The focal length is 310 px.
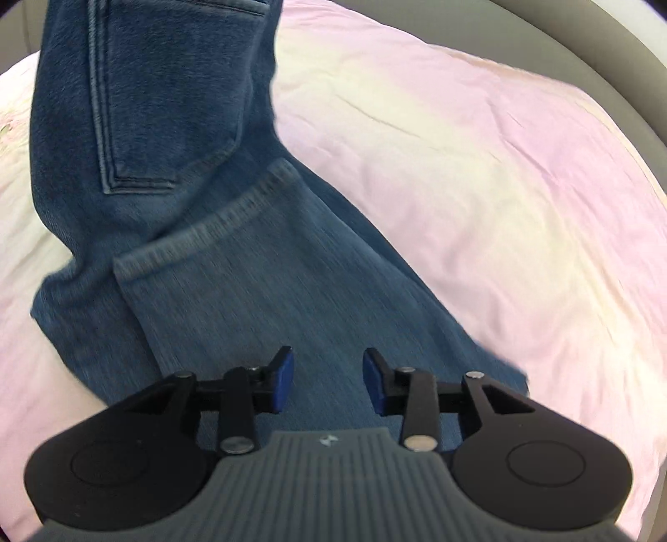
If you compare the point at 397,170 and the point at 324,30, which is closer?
the point at 397,170

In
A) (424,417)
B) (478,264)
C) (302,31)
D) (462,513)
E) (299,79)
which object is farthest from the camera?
(302,31)

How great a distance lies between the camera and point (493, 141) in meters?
0.426

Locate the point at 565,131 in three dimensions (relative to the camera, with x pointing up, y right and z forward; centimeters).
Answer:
(30.0, 47.0, 44.4)

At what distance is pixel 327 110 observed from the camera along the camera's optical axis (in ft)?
1.226

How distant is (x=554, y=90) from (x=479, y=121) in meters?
0.343

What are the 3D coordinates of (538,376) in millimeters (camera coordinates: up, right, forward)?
(-100, 212, 258)

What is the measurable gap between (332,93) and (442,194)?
0.737ft

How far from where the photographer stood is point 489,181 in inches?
14.70

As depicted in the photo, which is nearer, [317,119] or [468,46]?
[317,119]

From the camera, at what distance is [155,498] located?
0.036m

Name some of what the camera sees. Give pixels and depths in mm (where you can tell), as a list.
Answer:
- pink bedsheet [479,187]: 363 mm
- leg hem [208,233]
- back pocket [166,96]
- pants [234,292]

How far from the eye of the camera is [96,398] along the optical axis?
139 mm

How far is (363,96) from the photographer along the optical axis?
0.411 metres

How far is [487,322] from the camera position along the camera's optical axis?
10.88 inches

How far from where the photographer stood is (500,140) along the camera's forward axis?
0.433 m

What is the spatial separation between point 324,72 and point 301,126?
17.5 cm

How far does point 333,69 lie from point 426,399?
20.93 inches
